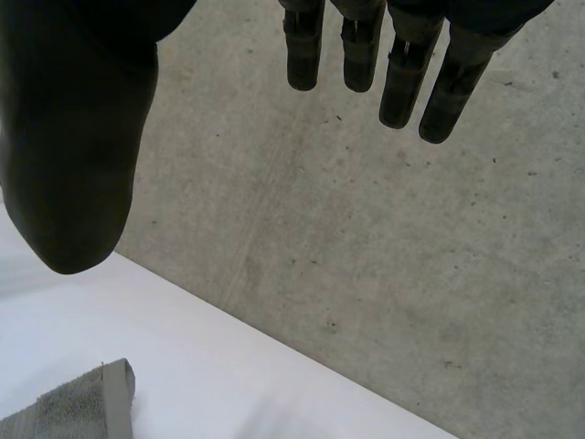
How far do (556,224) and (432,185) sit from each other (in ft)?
0.62

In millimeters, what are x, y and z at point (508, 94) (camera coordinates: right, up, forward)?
(345, 192, 561)

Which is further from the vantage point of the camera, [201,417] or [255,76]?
[255,76]

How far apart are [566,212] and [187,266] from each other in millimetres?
668

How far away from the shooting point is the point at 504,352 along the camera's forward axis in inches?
22.65

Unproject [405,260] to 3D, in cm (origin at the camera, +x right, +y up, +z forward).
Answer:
(19.8, -7.5, 61.5)

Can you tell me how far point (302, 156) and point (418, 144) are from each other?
0.661 feet

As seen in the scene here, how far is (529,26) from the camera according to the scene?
55.1 centimetres

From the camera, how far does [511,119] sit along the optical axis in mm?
561

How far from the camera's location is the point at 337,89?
63.7cm

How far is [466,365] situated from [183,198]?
1.967ft

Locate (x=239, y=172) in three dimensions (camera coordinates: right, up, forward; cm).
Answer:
(-9.7, 8.5, 69.7)

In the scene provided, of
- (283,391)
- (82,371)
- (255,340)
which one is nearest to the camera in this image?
(82,371)

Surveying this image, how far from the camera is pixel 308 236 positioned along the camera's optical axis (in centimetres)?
66.2

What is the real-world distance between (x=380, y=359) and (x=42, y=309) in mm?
537

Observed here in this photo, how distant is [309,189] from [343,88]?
188 millimetres

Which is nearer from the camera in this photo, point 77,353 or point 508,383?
point 77,353

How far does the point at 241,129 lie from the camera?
69.2 cm

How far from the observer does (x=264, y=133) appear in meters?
0.68

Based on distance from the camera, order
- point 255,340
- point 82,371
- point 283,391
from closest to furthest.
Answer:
point 82,371 < point 283,391 < point 255,340

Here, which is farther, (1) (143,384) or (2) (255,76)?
(2) (255,76)

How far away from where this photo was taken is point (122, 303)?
0.60m

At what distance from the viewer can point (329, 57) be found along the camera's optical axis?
0.64m
